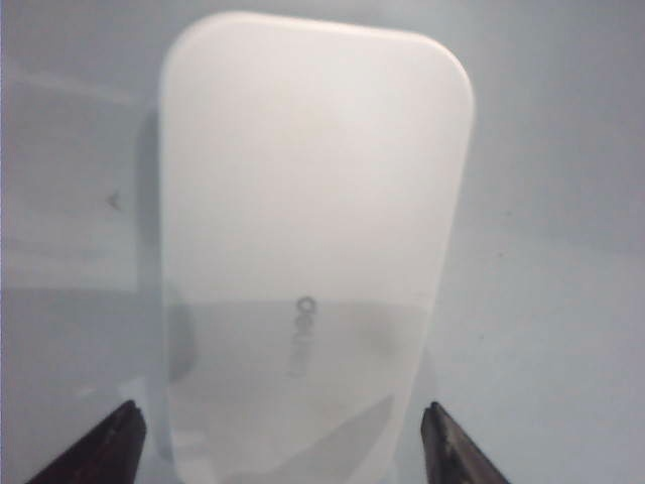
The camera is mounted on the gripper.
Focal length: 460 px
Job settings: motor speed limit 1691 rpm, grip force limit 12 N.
Estimate depth: the whiteboard eraser at x=307, y=232. (in centimeters) Leave out the unit.
12.0
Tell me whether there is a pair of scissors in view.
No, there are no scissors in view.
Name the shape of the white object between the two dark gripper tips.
A rectangle with rounded corners
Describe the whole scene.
A flat white object with rounded corners and faint grey lettering sits against a pale, glossy grey surface. Two dark gripper tips reach in from the bottom edge, one on each side of it. Soft reflections and shadows cross the surface, and the picture is slightly blurry.
I'd like to know the distance between the whiteboard eraser at x=307, y=232 and the point at x=474, y=59. (in centimeters) Leave out the unit.
6.0
Work out whether the point at x=244, y=267 or the point at x=164, y=442 is the more distant one.
point at x=164, y=442
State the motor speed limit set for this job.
1691 rpm
